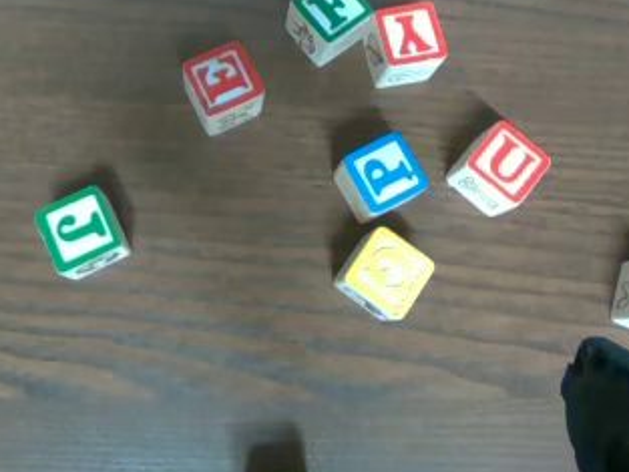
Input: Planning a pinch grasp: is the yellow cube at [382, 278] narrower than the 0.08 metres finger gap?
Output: Yes.
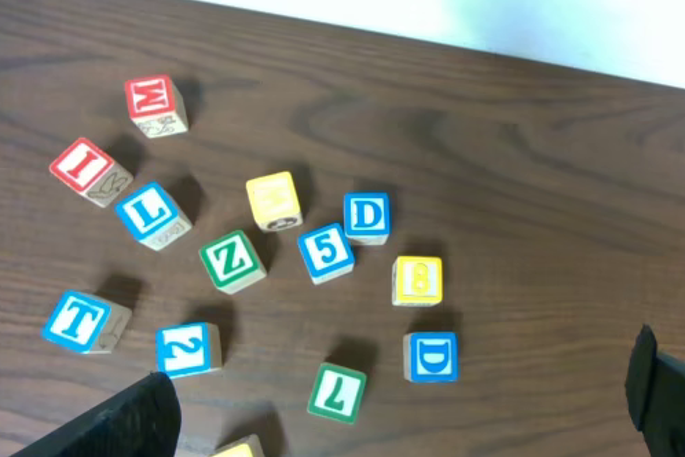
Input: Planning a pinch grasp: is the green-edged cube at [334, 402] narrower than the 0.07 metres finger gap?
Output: Yes.
